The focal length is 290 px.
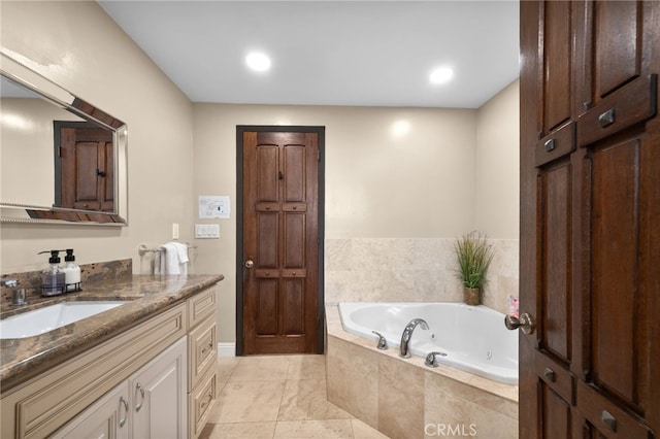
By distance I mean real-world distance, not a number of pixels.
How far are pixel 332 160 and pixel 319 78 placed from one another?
2.45 feet

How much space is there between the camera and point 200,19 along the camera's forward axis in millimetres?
1634

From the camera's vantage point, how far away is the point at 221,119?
2.72 m

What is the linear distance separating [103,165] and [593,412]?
2098mm

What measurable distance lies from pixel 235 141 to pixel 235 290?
4.62 feet

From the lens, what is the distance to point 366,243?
9.06ft

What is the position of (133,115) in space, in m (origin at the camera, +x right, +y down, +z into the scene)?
(-1.24, -0.66, 1.81)

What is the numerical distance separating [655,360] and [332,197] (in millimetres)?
2404

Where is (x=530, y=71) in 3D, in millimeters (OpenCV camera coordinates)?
(560, -413, 797)

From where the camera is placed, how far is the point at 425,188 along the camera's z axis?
2.80 m

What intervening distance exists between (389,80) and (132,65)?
180 cm

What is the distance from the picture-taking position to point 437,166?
2811 mm

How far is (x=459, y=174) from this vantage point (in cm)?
282

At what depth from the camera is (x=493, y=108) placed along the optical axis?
2.53 meters

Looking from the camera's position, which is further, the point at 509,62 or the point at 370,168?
the point at 370,168

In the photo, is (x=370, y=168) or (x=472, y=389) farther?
(x=370, y=168)

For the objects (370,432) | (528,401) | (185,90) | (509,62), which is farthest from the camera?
(185,90)

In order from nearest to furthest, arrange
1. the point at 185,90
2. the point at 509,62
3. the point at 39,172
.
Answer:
the point at 39,172 < the point at 509,62 < the point at 185,90

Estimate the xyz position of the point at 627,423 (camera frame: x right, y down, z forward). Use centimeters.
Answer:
(50, 34, 48)

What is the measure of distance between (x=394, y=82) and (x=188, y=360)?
7.73 feet

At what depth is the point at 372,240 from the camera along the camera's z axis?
2768 mm

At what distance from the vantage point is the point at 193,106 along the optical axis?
2.71 m
